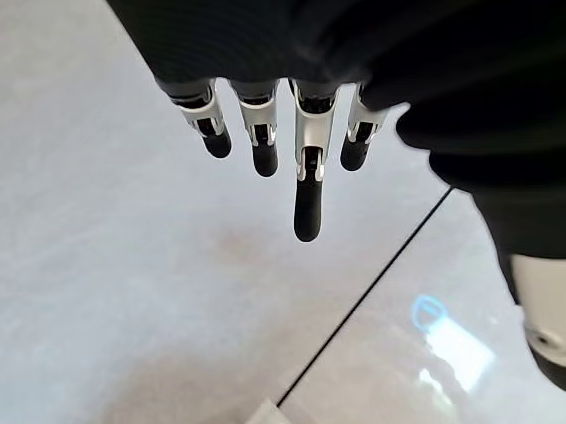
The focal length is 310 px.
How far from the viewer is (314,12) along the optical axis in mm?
52

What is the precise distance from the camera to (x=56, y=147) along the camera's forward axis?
57.5cm

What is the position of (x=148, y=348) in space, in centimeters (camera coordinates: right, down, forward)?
(-18.6, 19.0, 43.5)

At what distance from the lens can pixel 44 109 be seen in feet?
1.996

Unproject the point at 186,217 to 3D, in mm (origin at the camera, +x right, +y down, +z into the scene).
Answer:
(-152, 9, 504)

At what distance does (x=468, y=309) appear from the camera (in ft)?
1.361

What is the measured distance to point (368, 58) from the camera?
80 mm

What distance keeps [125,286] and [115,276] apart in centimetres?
2.3

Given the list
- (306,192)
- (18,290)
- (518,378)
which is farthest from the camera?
(18,290)

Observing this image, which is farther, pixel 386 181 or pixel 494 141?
pixel 386 181

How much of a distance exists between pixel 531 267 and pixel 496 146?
0.150 ft

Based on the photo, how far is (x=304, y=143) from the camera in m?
0.142

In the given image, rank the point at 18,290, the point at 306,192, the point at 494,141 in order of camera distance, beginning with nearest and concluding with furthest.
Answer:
the point at 494,141 < the point at 306,192 < the point at 18,290

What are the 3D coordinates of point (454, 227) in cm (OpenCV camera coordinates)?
(25.8, 2.3, 45.7)

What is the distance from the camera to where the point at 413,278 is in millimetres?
437

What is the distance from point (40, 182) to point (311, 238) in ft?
1.833

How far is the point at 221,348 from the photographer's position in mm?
426

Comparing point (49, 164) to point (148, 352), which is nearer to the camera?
point (148, 352)

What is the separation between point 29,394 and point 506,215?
585 mm

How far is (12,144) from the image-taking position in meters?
0.585

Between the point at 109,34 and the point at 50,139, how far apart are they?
249 millimetres

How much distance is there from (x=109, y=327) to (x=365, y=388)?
1.199 feet

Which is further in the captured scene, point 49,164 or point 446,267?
point 49,164
